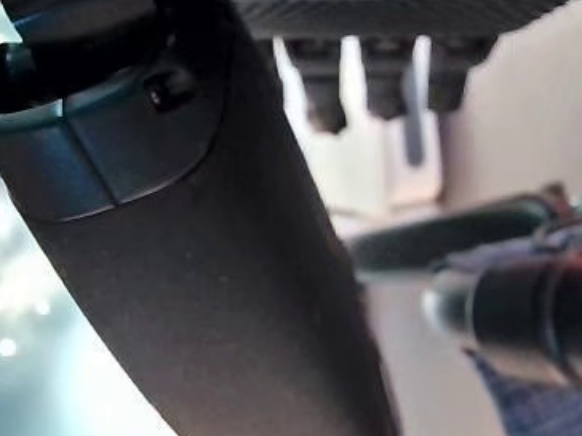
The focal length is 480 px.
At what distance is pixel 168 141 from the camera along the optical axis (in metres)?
0.06

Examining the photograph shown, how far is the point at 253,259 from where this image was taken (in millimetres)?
72

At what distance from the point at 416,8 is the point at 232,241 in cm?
4.3

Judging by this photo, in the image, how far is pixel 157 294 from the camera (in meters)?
0.07

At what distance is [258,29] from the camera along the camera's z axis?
7.3 centimetres

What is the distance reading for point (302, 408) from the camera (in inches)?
3.36

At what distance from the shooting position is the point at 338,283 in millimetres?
80

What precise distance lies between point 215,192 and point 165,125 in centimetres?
1.1

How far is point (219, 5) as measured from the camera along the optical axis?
0.06m

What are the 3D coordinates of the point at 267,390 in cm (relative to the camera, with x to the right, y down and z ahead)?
(-0.4, 2.9, 8.3)

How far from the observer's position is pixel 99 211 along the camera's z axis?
6.3 cm

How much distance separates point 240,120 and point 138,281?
0.03m

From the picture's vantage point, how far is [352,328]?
82 mm

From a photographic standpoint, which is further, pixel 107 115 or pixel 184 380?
pixel 184 380

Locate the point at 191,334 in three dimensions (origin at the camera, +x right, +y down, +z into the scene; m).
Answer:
(-0.015, 0.018, 0.075)

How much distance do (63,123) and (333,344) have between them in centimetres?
5.2

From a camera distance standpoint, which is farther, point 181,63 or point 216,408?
point 216,408

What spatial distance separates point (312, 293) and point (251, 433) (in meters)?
0.03

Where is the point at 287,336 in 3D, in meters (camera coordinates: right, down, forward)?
(-0.001, 0.019, 0.078)

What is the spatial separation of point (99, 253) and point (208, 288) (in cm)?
1.6
